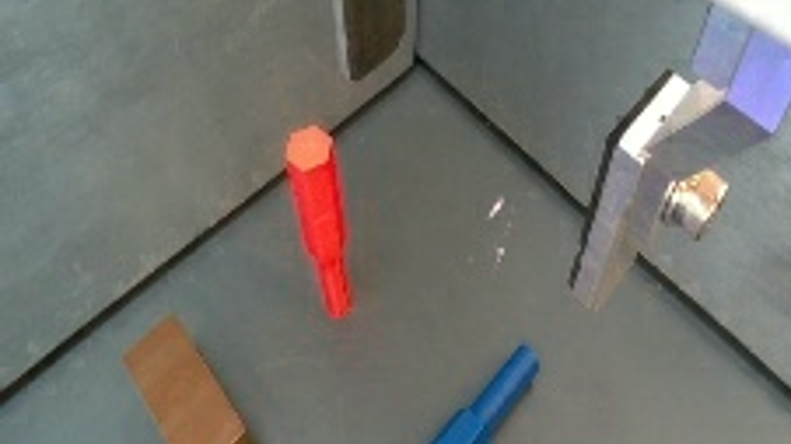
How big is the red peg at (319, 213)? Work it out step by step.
Actual size ≈ 9.8 cm
Edge pixels: (307, 131), (335, 318)
Size in pixels = √((335 − 307)² + (318 − 131)²) = 189 px
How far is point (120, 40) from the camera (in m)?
0.321
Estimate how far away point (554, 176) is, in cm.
37.6
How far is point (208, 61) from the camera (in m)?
0.348
